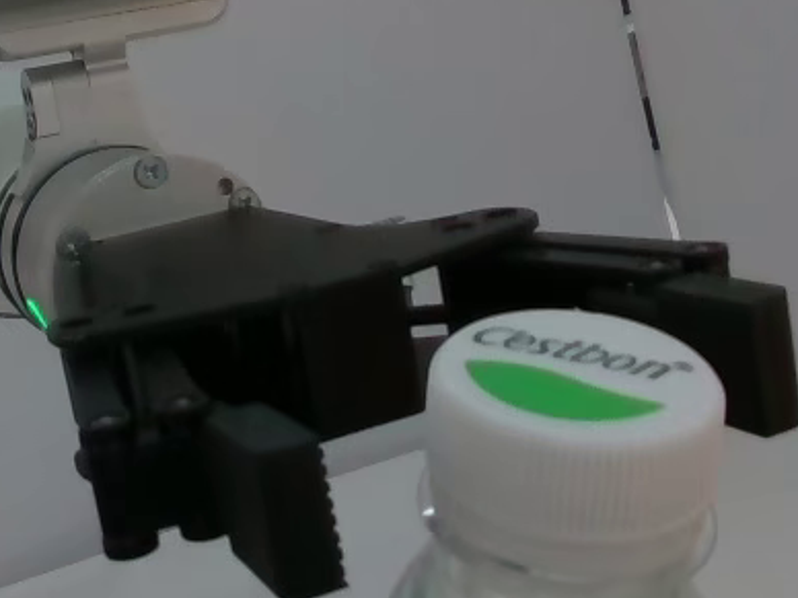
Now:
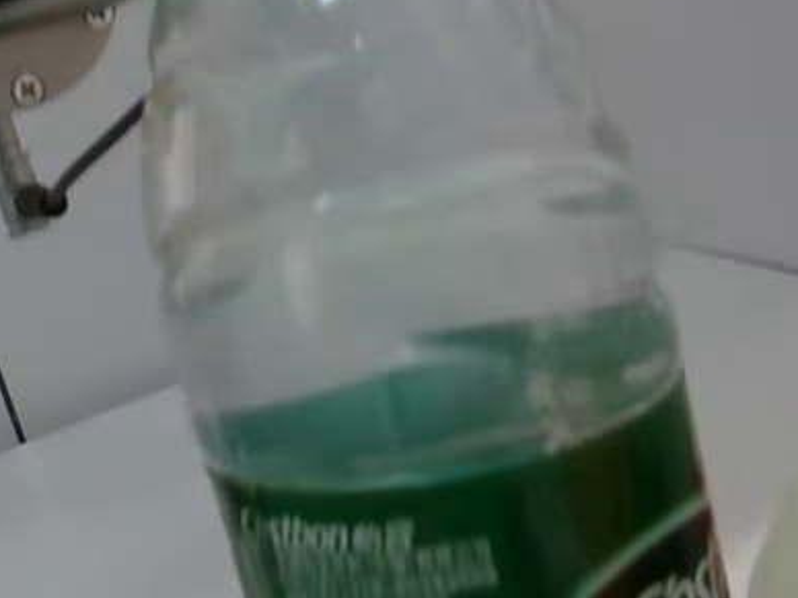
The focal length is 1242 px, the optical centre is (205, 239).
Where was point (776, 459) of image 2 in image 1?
out of view
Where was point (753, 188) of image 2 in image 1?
out of view
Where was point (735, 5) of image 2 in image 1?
out of view
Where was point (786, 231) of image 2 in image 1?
out of view
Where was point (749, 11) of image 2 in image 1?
out of view
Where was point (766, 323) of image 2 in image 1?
out of view
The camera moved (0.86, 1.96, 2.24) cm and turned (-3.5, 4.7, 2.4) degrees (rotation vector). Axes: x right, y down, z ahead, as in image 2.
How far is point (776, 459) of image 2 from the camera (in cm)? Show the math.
Match in image 1: out of view, so can't triangulate
Estimated depth: about 48.9 cm
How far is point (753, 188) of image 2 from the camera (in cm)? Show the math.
Match in image 1: out of view, so can't triangulate
Estimated depth: about 68.7 cm
